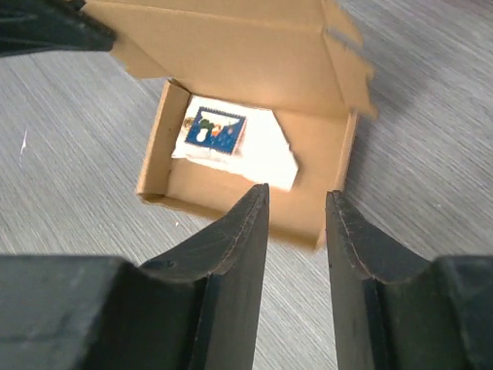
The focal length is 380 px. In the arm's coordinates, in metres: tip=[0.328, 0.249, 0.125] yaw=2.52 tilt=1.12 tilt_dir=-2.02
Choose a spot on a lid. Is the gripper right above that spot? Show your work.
Lid: at (214, 33)
Going straight down, the gripper lands at: (353, 210)
Offset right in the image ~ -0.042 m
Offset up in the image ~ 0.078 m
Image right, in the arm's axes = (cos(yaw), sin(yaw)) = (cos(2.52), sin(2.52)) = (-0.813, 0.582)
Image up, in the arm's axes = (-sin(yaw), cos(yaw)) = (-0.582, -0.813)
Move = offset right * image right + offset up * image up = -0.042 * (-0.813, 0.582) + 0.078 * (-0.582, -0.813) = (-0.011, -0.088) m
Target = tip + move = (0.328, 0.249) + (-0.011, -0.088) = (0.317, 0.161) m
Length of the move = sqrt((-0.011)**2 + (-0.088)**2) = 0.089 m
Lined up (within 0.02 m)? 0.089 >= 0.02, so no
